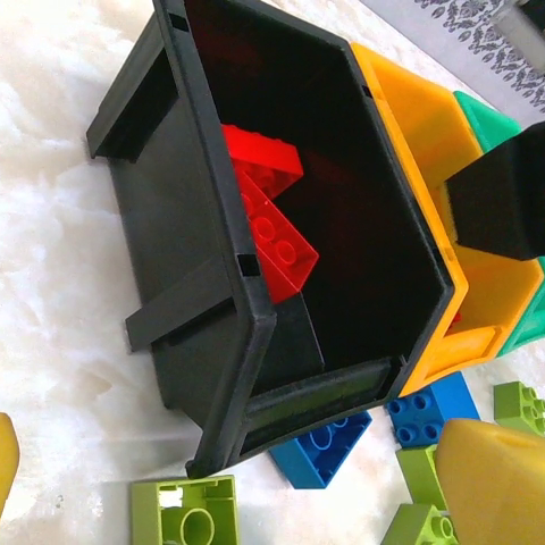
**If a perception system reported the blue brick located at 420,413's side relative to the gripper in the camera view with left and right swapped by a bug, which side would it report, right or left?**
Left

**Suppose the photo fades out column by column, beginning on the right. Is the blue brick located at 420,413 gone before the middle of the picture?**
Yes

